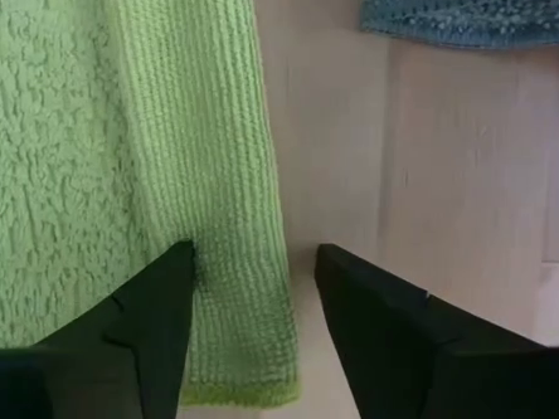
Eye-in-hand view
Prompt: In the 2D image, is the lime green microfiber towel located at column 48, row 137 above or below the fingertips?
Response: above

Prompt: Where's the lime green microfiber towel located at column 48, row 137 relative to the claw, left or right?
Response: left

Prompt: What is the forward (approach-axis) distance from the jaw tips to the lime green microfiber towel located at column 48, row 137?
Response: 0.012 m

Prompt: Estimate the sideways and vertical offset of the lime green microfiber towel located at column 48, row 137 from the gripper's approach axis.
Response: left 0.059 m, up 0.031 m

